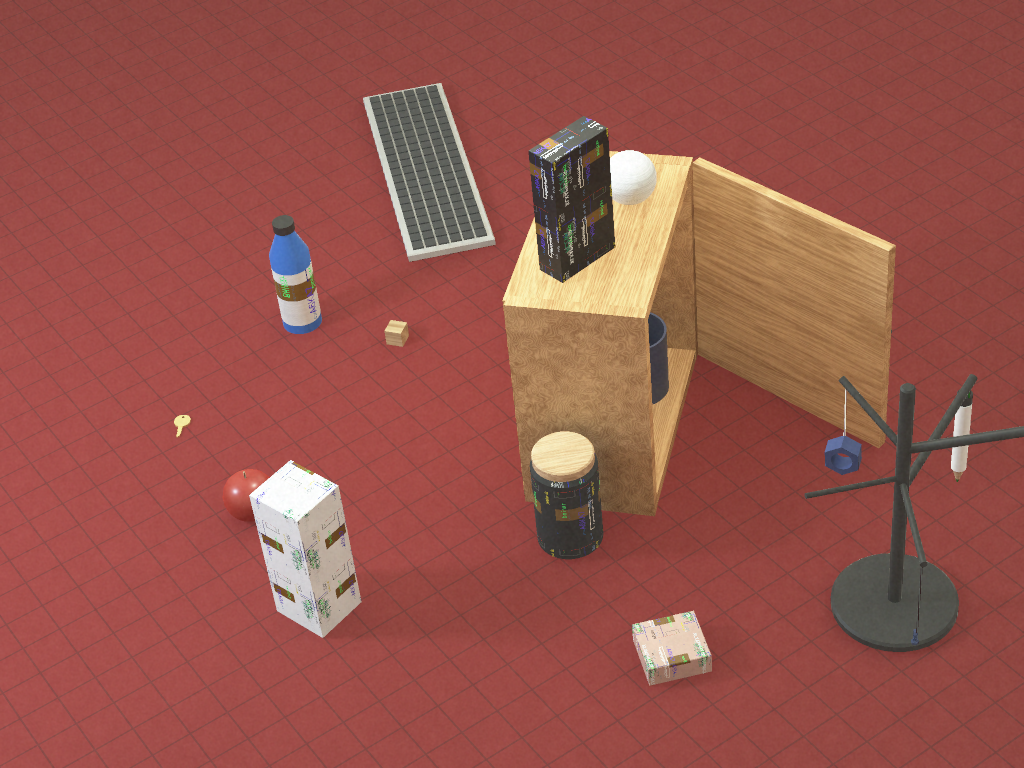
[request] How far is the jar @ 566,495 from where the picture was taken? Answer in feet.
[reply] ~7.9 ft
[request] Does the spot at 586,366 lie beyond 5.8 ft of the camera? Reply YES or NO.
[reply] YES
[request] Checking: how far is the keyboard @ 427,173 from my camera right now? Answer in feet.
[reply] ~10.2 ft
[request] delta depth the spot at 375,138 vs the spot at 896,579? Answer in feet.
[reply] ~2.7 ft
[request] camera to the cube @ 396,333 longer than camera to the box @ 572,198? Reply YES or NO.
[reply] YES
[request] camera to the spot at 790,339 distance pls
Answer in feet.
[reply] ~8.5 ft
